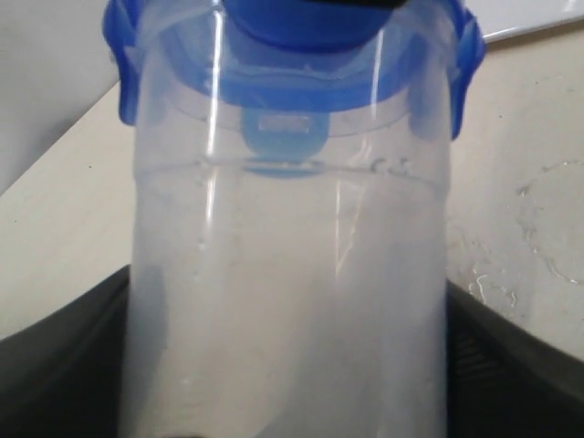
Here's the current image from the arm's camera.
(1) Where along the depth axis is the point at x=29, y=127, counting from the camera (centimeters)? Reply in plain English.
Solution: The range from the camera to the point at x=29, y=127 is 42.4 centimetres.
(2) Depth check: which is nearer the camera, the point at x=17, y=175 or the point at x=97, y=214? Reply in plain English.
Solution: From the camera's viewpoint, the closer of the point at x=17, y=175 and the point at x=97, y=214 is the point at x=97, y=214.
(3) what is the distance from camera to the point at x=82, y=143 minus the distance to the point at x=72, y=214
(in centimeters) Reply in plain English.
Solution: Along the optical axis, the point at x=82, y=143 is offset behind the point at x=72, y=214 by 8.6 centimetres.
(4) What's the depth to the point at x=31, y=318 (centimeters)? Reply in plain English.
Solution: The distance from the camera to the point at x=31, y=318 is 27.6 centimetres.
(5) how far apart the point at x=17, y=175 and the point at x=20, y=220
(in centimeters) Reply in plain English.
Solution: The straight-line distance between the point at x=17, y=175 and the point at x=20, y=220 is 6.6 centimetres.
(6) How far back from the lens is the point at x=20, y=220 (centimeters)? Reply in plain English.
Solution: Measured from the camera, the point at x=20, y=220 is 37.4 centimetres away.
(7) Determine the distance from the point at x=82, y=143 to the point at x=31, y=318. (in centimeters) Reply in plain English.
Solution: The segment joining the point at x=82, y=143 and the point at x=31, y=318 has a length of 20.4 centimetres.
